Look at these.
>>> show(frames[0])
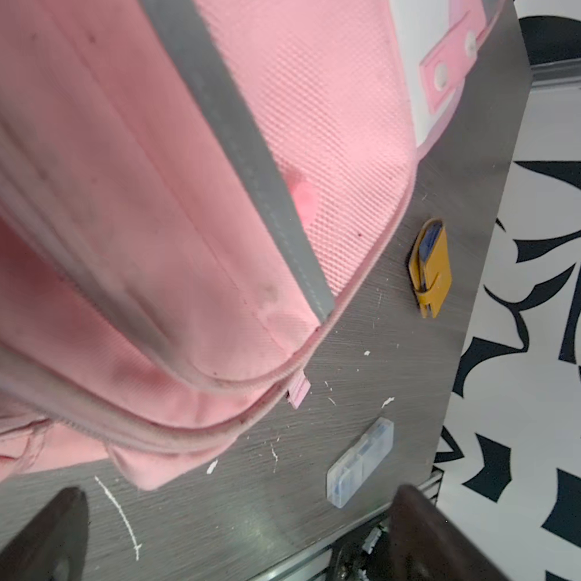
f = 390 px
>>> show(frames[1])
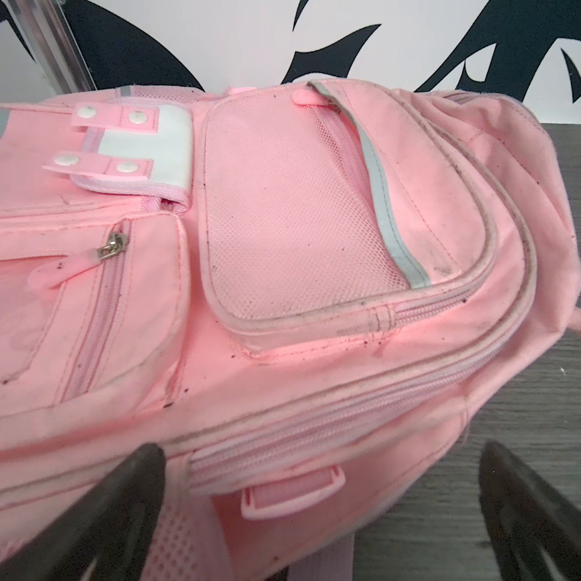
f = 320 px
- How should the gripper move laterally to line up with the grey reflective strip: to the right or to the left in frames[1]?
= right
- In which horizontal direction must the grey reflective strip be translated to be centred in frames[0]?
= right
